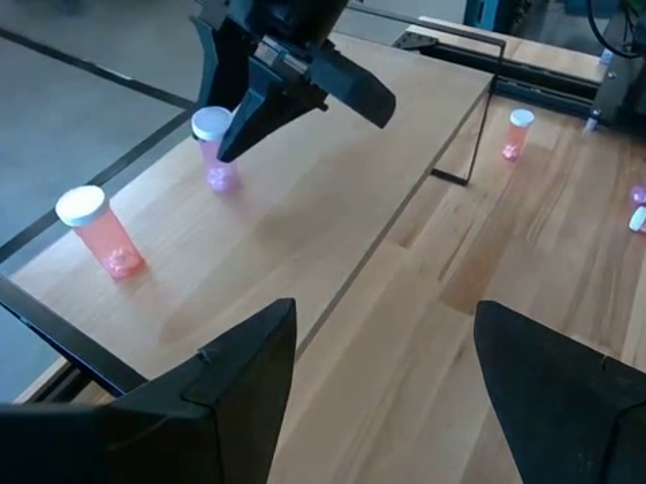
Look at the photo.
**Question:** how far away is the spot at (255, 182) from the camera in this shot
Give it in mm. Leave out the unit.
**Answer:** 345

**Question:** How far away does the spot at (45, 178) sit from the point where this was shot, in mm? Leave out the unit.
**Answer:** 1894

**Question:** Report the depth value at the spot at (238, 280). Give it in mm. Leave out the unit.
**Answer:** 289

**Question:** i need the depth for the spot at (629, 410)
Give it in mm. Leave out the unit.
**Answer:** 55

